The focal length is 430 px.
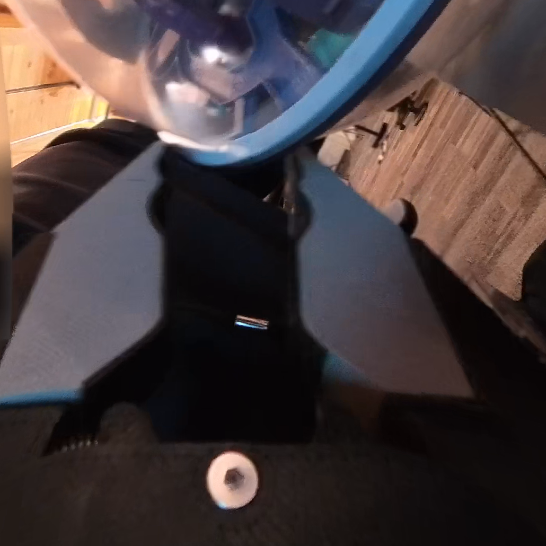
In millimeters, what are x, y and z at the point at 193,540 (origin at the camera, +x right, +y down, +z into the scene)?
(-9, 27, 51)

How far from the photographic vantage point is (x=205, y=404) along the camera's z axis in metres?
0.193

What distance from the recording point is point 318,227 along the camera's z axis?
9.8cm

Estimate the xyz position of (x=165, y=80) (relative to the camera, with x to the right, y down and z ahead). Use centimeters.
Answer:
(-2.9, -5.2, 10.5)

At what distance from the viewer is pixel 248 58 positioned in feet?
0.313

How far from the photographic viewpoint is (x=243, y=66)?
0.319ft

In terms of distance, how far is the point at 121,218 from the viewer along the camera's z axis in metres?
0.094

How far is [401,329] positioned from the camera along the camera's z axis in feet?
0.259

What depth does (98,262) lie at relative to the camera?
0.275ft

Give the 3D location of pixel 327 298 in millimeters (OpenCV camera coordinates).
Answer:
(9, 4, 82)

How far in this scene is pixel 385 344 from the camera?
0.076 meters

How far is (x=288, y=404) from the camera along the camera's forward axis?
0.198m
